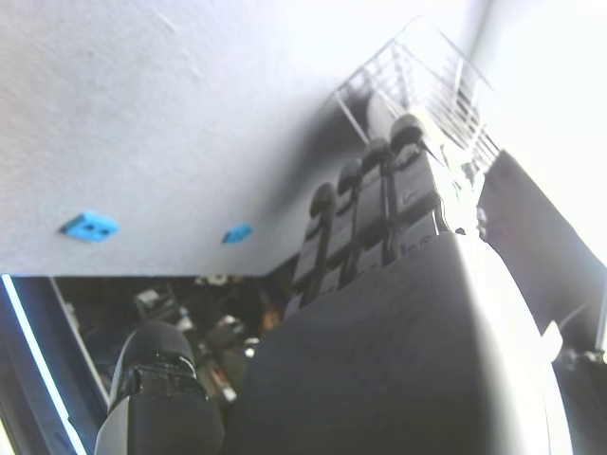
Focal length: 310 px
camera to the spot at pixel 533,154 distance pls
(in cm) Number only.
51.8
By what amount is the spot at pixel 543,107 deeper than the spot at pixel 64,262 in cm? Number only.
12.6
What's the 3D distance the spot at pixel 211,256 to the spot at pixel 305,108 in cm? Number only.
31.7
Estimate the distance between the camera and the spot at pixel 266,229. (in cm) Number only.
60.2
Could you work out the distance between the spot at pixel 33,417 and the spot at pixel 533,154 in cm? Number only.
84.2
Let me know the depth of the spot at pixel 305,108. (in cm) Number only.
35.6
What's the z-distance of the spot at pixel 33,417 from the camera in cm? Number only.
40.8
